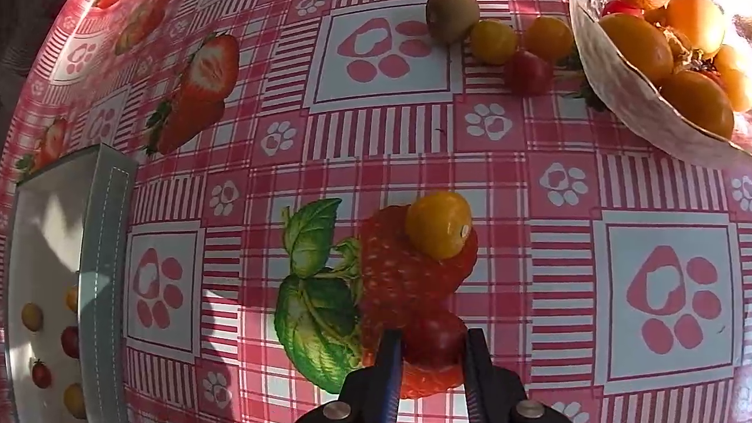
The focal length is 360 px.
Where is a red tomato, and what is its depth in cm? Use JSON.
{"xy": [529, 75], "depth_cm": 13.3}
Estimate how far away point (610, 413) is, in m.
0.123
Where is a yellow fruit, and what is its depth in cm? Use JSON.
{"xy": [437, 224], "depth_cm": 12.4}
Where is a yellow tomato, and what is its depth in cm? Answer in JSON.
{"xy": [493, 40], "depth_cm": 13.7}
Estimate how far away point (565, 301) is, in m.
0.132
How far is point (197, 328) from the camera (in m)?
0.153
